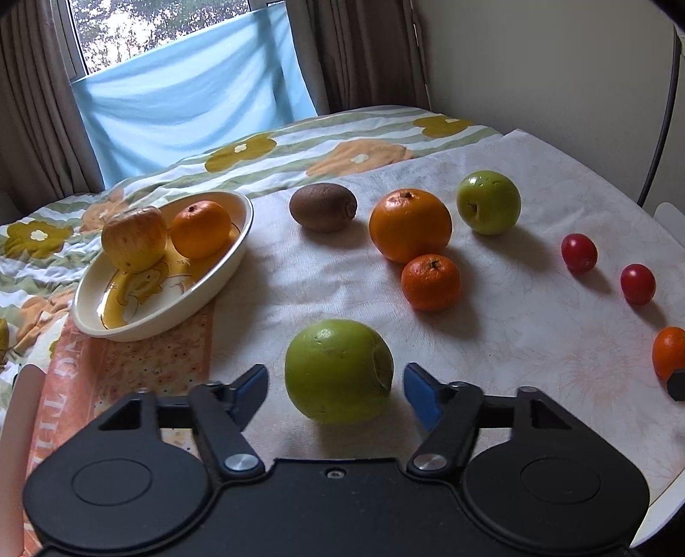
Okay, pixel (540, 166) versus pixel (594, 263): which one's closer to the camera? pixel (594, 263)
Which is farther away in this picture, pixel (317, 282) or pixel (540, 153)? pixel (540, 153)
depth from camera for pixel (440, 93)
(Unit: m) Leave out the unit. 1.161
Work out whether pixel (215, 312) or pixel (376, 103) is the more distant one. pixel (376, 103)
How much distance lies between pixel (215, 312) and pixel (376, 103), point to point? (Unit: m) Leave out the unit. 1.454
